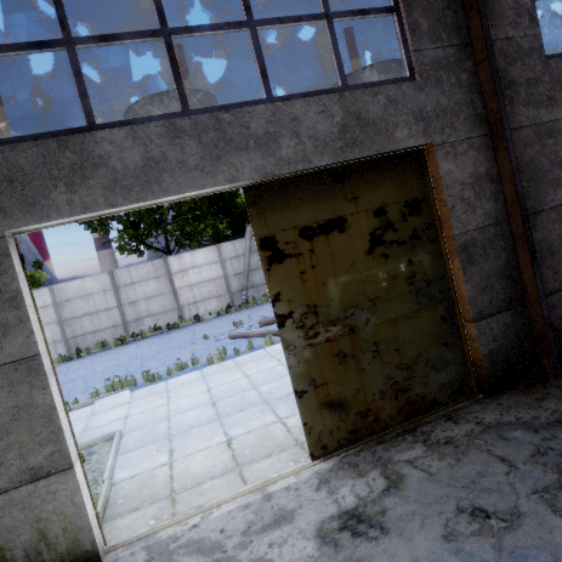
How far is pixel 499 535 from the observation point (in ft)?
12.1

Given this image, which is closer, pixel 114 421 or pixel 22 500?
pixel 22 500

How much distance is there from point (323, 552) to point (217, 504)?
165cm

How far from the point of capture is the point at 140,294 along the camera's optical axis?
20462mm

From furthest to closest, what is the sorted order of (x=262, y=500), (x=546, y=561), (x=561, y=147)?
1. (x=561, y=147)
2. (x=262, y=500)
3. (x=546, y=561)

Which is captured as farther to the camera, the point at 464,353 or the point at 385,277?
the point at 464,353

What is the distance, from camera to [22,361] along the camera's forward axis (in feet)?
13.7

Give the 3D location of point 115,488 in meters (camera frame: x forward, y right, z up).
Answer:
(6.21, -2.63, -3.29)

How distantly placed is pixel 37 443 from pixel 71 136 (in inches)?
135

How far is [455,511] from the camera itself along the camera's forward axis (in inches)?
160

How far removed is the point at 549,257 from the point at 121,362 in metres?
14.3

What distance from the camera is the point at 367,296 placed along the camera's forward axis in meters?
5.63

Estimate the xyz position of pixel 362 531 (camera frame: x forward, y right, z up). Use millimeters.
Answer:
(4104, 824, -2549)

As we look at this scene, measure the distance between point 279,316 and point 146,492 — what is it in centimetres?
344

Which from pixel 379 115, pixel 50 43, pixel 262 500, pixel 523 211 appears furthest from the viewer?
pixel 523 211

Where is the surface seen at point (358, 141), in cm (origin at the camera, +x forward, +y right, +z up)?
(528, 105, 191)

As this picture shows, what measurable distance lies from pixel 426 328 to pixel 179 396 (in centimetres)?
648

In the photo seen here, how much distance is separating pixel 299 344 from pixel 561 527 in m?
3.12

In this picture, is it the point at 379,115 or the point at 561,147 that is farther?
the point at 561,147

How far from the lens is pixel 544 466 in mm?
4402

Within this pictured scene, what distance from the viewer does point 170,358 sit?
45.7ft

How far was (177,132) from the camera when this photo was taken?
457 centimetres

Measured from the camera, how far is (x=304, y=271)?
5.33 m
